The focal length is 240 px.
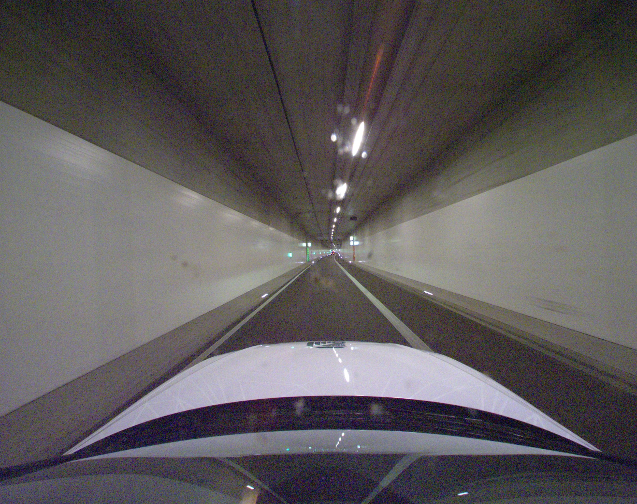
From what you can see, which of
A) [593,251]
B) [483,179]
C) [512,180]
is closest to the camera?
[593,251]

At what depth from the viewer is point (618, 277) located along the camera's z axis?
3.59 m

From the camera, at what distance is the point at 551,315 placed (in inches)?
184

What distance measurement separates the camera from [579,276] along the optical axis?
4.13m

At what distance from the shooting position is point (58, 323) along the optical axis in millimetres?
2781

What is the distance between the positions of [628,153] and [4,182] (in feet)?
24.9

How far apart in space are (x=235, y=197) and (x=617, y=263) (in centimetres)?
923

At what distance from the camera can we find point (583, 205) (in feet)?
13.2

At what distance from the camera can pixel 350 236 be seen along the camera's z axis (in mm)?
42881

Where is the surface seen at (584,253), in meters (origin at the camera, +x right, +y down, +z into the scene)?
(4.43, 0.05, 4.04)

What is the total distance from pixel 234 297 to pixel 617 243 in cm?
882

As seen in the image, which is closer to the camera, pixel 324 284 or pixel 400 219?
pixel 324 284

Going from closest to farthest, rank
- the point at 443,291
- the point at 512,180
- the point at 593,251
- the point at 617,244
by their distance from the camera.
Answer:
the point at 617,244 < the point at 593,251 < the point at 512,180 < the point at 443,291

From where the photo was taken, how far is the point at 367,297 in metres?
8.12

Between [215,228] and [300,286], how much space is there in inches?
206

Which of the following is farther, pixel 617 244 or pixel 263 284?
pixel 263 284

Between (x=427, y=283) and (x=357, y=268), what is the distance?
14.4 meters

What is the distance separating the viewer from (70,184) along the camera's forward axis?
2968 mm

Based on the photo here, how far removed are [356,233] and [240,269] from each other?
86.1 feet

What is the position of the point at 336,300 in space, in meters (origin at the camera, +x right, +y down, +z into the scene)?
(0.44, 1.63, 7.96)

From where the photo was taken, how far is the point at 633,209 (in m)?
3.38

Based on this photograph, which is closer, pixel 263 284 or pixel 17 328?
pixel 17 328

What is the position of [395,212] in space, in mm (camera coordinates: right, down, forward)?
(4457, -2297, 14578)
